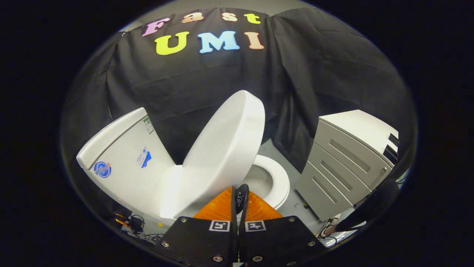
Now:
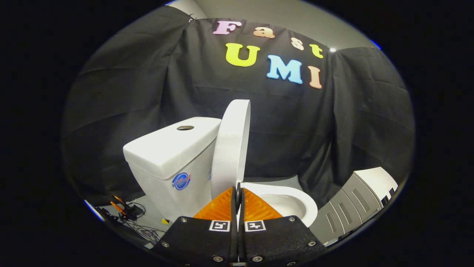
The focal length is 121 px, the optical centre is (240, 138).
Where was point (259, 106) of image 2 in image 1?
[200, 82]
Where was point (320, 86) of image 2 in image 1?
[261, 46]
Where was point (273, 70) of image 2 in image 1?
[205, 45]
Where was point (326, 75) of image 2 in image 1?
[267, 37]
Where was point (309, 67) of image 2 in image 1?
[246, 33]
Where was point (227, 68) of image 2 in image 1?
[160, 59]
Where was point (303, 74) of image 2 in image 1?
[239, 40]
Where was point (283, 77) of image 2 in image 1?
[218, 48]
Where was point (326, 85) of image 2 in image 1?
[270, 44]
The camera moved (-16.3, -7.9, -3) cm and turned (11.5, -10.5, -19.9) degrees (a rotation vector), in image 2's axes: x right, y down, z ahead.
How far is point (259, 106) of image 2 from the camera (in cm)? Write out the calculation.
In image 1: (200, 82)
Lens distortion: too large to triangulate
Depth by eye ≈ 102.6 cm
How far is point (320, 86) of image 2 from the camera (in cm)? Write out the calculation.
In image 1: (261, 46)
Lens distortion: too large to triangulate
Depth by eye ≈ 99.3 cm
